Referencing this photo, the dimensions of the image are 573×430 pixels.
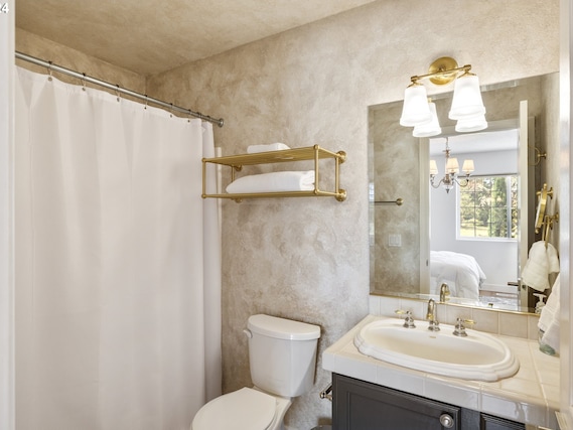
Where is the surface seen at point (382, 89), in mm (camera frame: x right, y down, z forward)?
(468, -616, 1666)

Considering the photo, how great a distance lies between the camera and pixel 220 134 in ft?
7.36

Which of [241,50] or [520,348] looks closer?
[520,348]

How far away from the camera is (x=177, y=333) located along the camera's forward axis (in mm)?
1951

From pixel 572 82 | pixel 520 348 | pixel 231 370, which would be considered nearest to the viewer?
pixel 572 82

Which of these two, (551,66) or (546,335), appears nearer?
(546,335)

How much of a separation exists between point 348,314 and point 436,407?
0.71 metres

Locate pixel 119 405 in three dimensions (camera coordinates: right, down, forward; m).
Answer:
(-0.83, 0.95, 1.69)

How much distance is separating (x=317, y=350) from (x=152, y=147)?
55.7 inches

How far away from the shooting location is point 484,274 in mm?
1495

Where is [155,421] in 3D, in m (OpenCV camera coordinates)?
(-0.70, 1.11, 1.83)

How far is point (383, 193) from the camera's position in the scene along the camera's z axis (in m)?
1.71

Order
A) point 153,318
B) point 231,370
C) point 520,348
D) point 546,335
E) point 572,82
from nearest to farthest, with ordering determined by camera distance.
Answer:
point 572,82
point 546,335
point 520,348
point 153,318
point 231,370

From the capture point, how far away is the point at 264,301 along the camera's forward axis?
6.75 ft

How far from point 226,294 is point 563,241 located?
1.88 metres

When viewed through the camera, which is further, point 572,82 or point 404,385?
point 404,385

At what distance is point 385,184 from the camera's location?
67.3 inches

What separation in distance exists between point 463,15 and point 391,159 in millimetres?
672

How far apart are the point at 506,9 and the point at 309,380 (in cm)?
188

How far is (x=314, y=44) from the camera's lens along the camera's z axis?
1.84 metres

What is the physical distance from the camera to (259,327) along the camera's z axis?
180 cm

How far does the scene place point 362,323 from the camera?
1.58 meters

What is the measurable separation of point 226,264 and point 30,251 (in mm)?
1070
